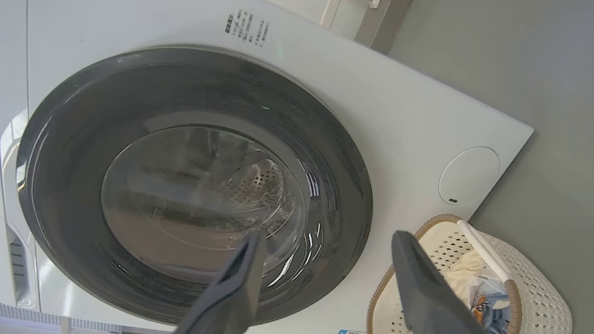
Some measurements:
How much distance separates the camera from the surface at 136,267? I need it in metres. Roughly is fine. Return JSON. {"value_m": 0.50}
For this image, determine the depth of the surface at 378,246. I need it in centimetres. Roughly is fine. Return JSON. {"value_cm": 54}
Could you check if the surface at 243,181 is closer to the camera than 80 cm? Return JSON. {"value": true}
